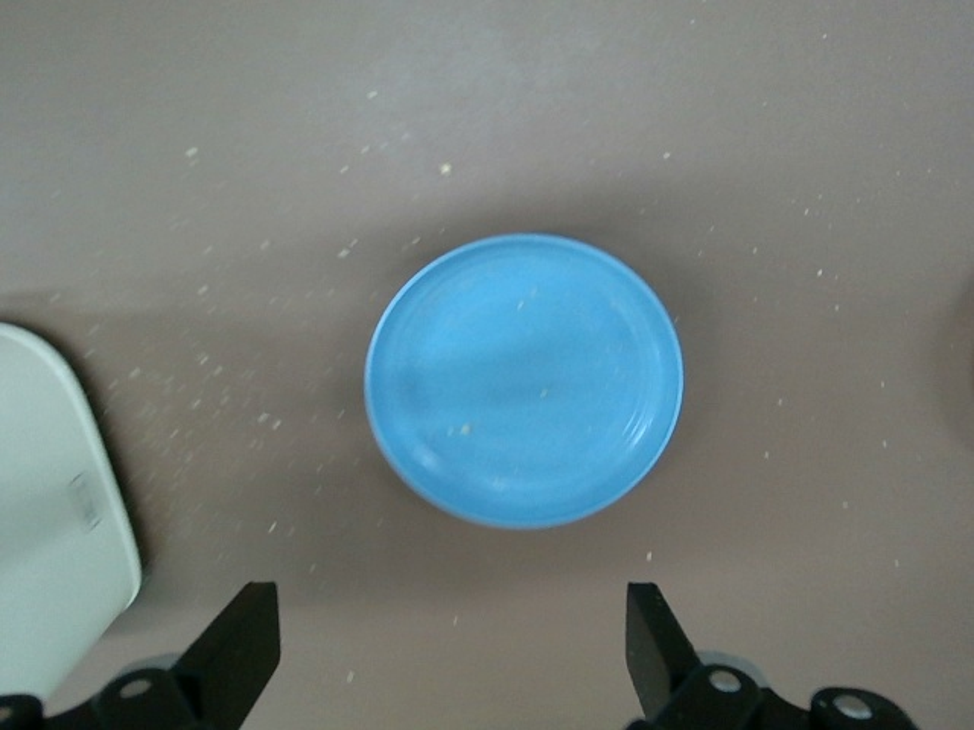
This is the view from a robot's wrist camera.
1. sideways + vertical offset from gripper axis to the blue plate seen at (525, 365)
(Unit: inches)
Go 1.2 in right and 1.8 in up.
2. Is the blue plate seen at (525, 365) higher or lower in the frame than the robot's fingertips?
In the frame, the blue plate seen at (525, 365) appears higher than the robot's fingertips.
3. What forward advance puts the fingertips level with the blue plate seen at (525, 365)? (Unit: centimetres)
Something like 22.4 cm.
